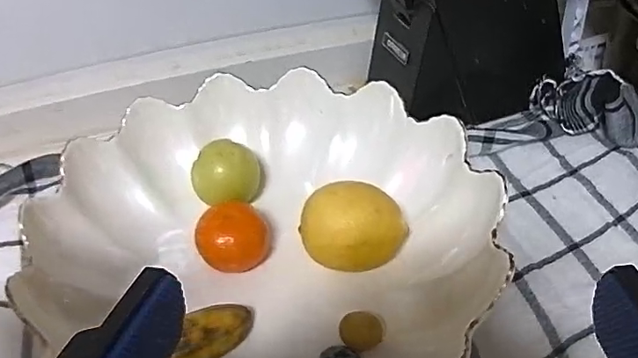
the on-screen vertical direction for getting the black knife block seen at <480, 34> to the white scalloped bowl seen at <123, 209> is down
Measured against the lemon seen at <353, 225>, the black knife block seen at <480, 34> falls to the right in the image.
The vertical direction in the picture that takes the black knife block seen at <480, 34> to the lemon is down.
